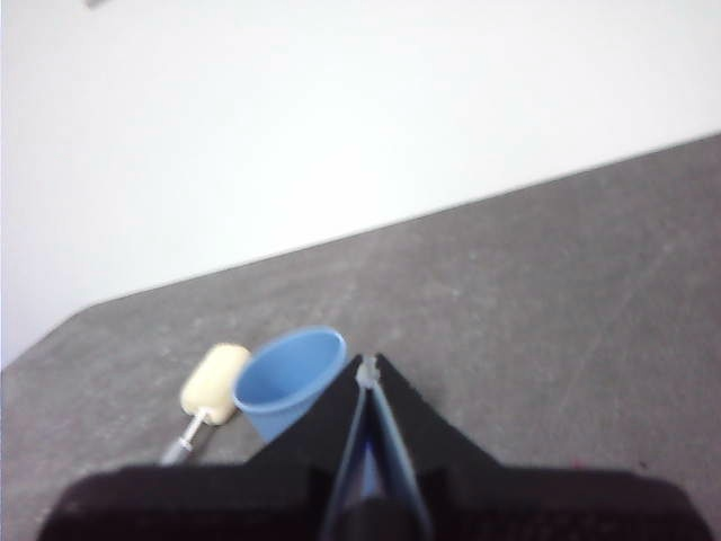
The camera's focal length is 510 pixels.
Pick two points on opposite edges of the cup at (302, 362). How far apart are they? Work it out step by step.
True size ≈ 7.9 cm
Opposite edges: (245, 414), (337, 331)
Size in the image = √((337 − 245)² + (414 − 331)²) = 124 px
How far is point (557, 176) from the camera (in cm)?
75.3
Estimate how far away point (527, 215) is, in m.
0.670
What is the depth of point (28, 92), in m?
0.839
